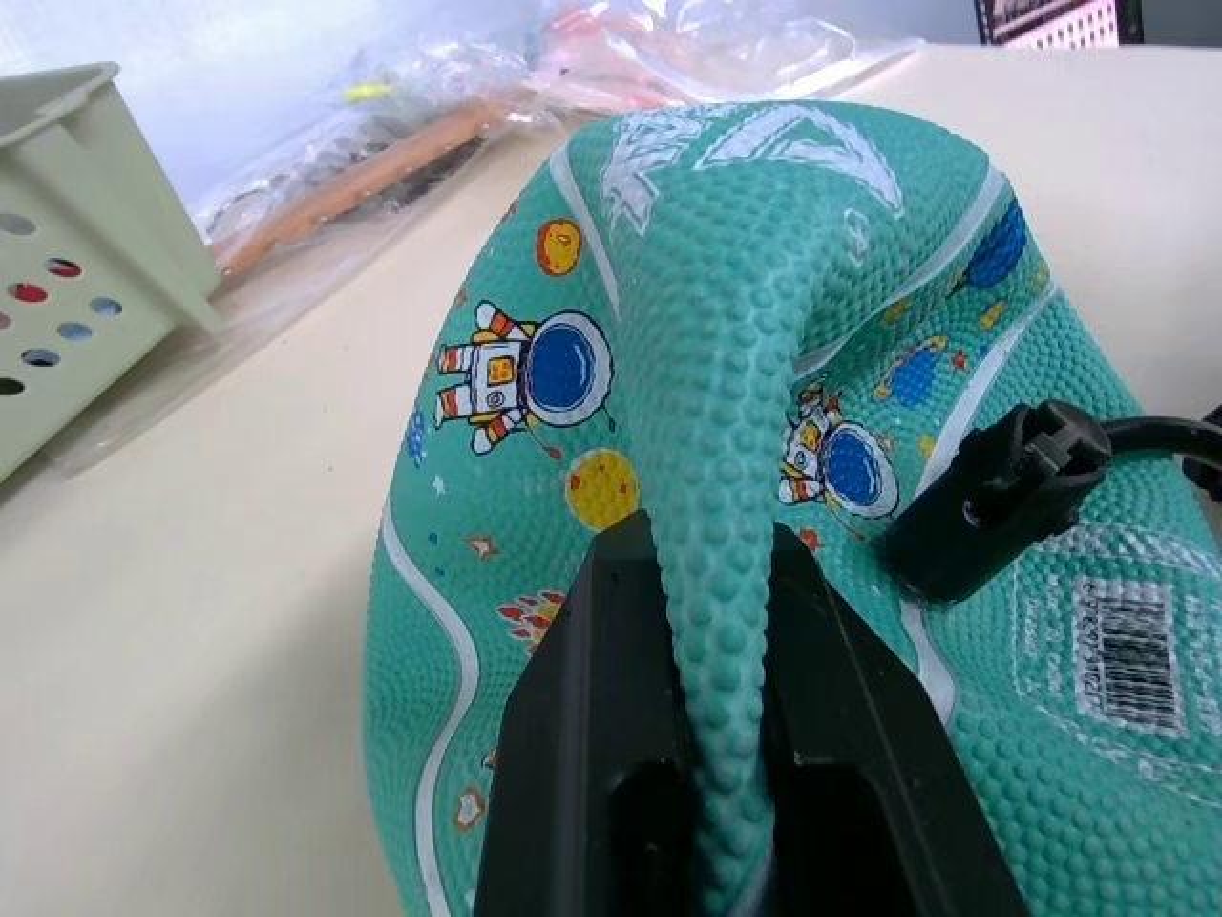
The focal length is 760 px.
1. How wide is the black fitting where the fingers would close on it, in centimetres?
1.8 cm
2. How long is the black fitting in reality, in centimetres?
3.8 cm
